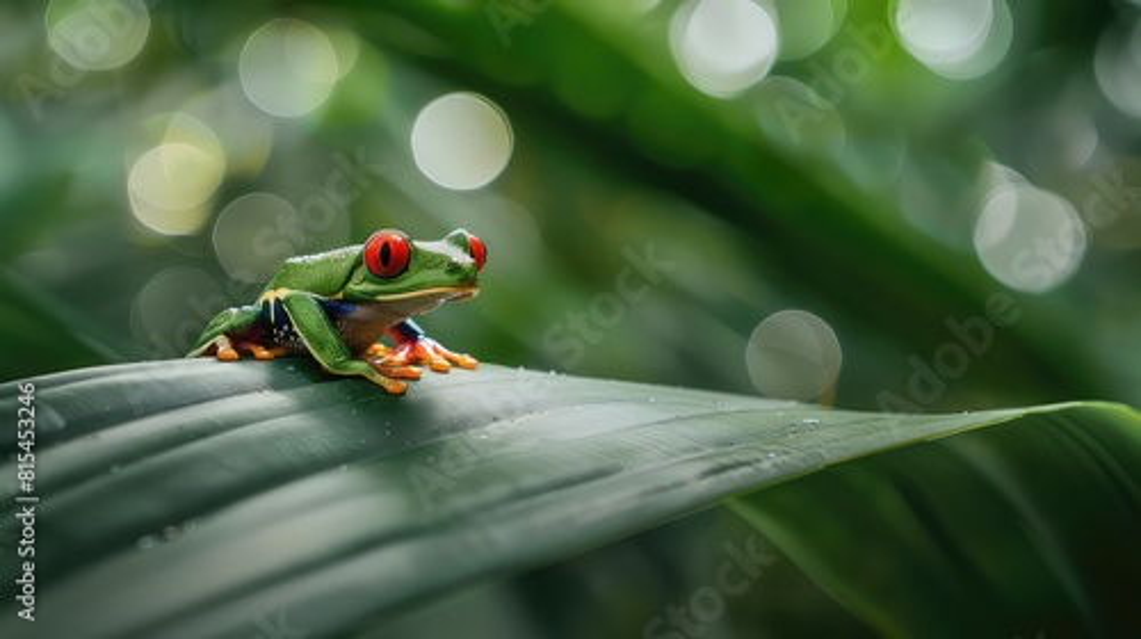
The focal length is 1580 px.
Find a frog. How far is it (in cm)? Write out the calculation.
Location: (357, 309)
Opposite edges: (190, 350), (478, 281)
Apparent span = sqrt((478 - 190)^2 + (350 - 281)^2) = 296 px
True span ≈ 5.0 cm
Distance = focal length * true span / apparent span = 1580 * 5.0 / 296 = 26.7 cm
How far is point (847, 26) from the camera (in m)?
0.38
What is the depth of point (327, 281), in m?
0.27
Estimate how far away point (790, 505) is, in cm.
17.2
